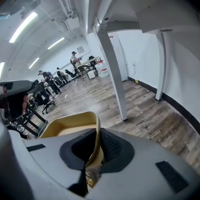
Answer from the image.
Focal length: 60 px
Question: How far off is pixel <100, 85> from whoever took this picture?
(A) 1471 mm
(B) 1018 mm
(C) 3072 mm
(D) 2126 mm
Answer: (A) 1471 mm

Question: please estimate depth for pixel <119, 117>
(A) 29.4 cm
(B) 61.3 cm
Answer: (B) 61.3 cm

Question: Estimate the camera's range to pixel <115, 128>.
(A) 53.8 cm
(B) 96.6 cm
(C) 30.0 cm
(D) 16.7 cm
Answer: (A) 53.8 cm

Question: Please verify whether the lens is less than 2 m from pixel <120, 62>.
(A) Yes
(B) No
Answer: (A) Yes

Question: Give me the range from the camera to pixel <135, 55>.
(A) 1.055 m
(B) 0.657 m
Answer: (B) 0.657 m

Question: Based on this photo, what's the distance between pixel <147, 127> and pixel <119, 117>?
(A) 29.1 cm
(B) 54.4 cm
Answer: (A) 29.1 cm

